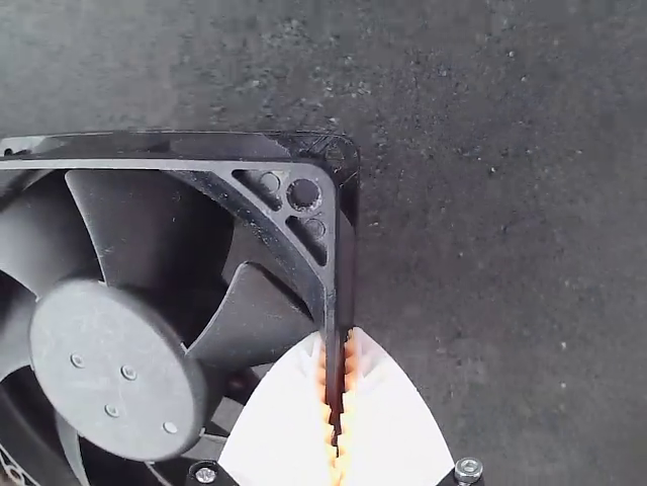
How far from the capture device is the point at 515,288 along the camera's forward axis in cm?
17.7

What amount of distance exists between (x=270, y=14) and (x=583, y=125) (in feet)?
0.34

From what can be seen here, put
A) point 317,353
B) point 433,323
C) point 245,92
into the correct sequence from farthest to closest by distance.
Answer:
point 433,323
point 245,92
point 317,353

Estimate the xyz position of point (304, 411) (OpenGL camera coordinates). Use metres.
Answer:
(-0.006, -0.034, -0.118)

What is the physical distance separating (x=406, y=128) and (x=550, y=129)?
4.6 centimetres

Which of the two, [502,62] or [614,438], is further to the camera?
[614,438]

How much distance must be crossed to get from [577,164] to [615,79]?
3.2 cm

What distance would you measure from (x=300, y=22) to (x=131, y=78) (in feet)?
0.19

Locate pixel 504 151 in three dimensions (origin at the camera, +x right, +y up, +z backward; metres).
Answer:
(0.053, 0.032, -0.161)

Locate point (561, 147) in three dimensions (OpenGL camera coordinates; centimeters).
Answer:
(7.2, 3.4, -15.8)

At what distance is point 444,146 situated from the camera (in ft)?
0.53

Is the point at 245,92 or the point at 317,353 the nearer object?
the point at 317,353

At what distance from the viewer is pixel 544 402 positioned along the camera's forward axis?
191 millimetres

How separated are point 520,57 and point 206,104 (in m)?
0.10

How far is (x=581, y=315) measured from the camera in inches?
6.99

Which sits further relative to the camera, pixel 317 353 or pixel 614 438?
pixel 614 438

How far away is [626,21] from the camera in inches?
5.48

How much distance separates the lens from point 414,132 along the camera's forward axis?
16.2 centimetres

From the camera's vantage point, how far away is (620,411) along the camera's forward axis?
7.47 inches

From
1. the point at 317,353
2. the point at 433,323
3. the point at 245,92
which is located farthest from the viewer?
the point at 433,323

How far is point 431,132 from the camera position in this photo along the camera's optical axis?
0.16 meters

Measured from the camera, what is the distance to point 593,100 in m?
0.15

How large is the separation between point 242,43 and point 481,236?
96mm
